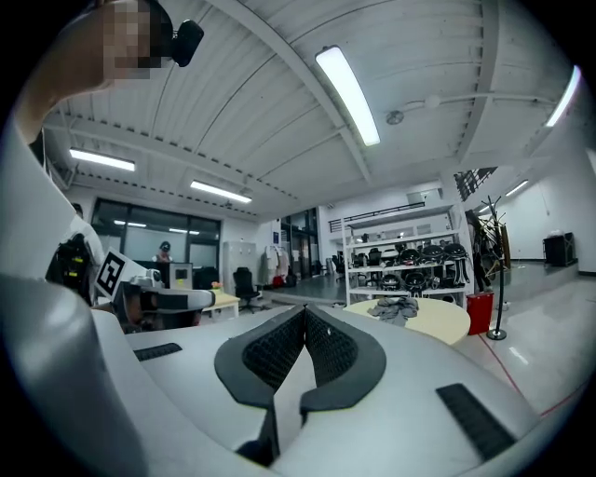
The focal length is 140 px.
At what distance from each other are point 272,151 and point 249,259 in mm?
2985

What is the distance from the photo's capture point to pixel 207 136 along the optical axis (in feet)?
4.666

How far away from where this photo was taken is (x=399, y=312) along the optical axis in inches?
33.47

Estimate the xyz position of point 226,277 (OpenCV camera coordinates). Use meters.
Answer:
(-2.074, 1.066, 3.370)

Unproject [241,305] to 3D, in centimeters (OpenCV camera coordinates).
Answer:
(-164.2, 176.7, 325.4)

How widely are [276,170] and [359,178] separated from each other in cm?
175.6

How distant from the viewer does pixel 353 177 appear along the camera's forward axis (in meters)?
2.759

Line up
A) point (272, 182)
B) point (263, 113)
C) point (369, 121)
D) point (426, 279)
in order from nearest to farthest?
point (369, 121) → point (263, 113) → point (426, 279) → point (272, 182)

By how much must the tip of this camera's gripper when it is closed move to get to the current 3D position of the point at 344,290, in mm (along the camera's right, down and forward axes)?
(1141, 1497, 3762)

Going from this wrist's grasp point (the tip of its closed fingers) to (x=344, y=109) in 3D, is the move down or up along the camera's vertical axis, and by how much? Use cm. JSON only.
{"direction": "up", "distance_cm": 152.5}

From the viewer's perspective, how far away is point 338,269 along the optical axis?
569.5cm

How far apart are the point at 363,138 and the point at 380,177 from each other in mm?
1542

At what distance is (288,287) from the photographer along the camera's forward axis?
4.880 meters

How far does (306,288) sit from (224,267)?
2.621 metres

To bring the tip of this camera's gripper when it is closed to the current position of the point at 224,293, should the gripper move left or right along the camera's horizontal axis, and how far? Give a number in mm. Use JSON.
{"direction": "left", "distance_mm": 1218}

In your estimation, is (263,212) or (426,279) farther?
(263,212)

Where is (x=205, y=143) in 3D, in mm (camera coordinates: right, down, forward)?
(-1409, -1329, 1520)

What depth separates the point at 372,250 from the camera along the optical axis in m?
4.495

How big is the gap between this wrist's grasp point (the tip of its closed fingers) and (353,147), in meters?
2.157

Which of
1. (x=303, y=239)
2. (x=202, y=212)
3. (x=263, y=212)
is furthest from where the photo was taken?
(x=303, y=239)

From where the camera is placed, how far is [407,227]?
6384 mm

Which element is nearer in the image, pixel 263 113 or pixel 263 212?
pixel 263 113

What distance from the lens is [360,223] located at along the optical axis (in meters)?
2.387

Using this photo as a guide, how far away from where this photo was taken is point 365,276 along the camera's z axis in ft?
19.059

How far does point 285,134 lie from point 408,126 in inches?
67.88

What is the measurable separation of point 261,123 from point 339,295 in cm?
373.4

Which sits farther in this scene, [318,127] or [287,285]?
[287,285]
